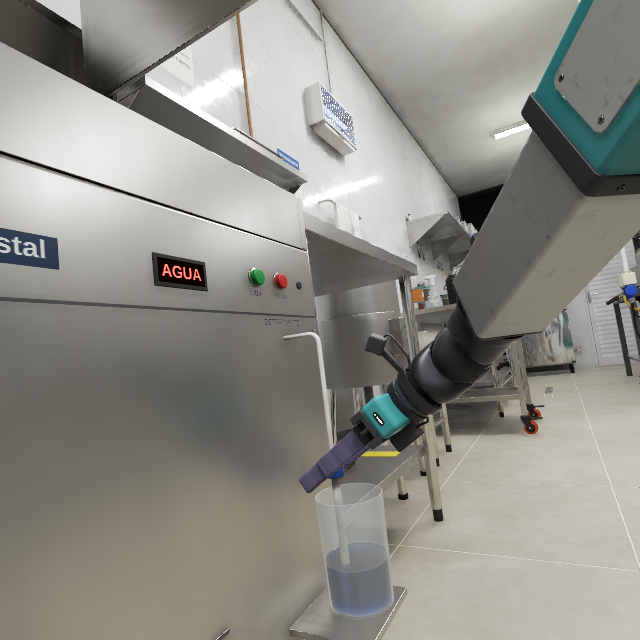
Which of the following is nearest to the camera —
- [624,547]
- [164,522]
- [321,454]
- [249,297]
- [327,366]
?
[164,522]

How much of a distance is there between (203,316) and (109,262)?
131mm

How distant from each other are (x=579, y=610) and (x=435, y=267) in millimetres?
4274

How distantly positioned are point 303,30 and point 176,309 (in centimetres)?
287.4

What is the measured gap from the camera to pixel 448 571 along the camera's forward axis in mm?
1092

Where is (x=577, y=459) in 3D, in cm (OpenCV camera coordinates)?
(115.5, 62.6, 189.4)

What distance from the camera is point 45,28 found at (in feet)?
3.405

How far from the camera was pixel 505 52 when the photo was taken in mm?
3674

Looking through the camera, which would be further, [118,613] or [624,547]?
[624,547]

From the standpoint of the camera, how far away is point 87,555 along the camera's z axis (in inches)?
14.02

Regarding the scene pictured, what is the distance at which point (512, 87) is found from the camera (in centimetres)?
420.2

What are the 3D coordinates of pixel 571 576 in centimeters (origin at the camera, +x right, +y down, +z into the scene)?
(59.7, 60.8, 100.2)

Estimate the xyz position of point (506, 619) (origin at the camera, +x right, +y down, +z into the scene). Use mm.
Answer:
(388, 622, 878)

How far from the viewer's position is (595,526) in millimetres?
1238

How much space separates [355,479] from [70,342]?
0.928m

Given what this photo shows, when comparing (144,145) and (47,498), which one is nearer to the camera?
(47,498)

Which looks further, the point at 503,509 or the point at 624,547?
the point at 503,509

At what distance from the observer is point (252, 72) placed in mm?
2084

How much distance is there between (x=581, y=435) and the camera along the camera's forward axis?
2310mm

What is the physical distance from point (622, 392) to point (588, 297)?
310.5cm

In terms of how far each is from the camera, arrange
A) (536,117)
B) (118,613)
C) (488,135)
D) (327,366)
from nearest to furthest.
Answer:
(536,117) < (118,613) < (327,366) < (488,135)

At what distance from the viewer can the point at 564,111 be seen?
0.882ft

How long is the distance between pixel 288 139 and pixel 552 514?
2.076 meters
